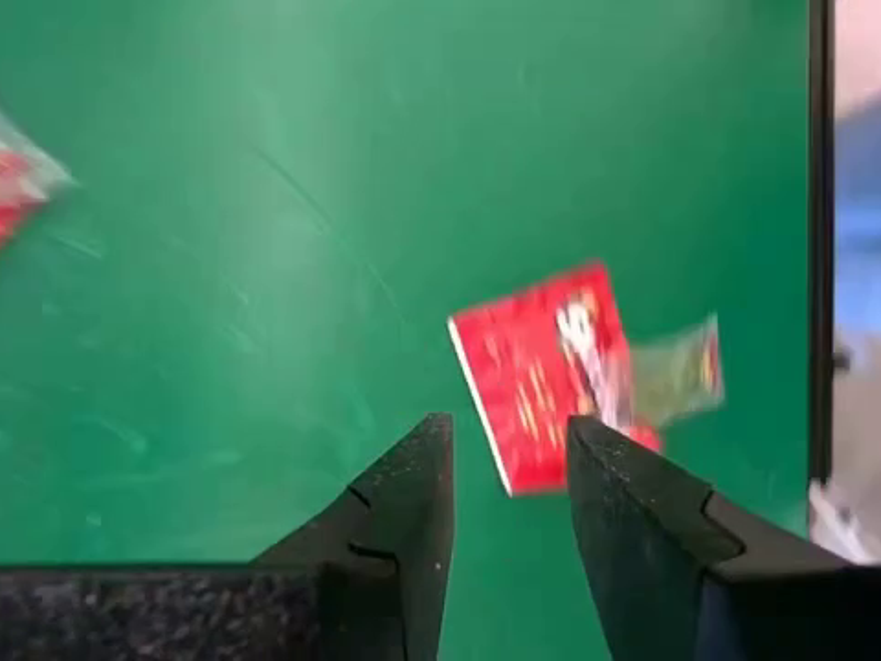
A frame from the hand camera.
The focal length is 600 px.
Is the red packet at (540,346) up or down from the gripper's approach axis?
down
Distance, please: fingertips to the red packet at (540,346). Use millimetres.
approximately 118 mm
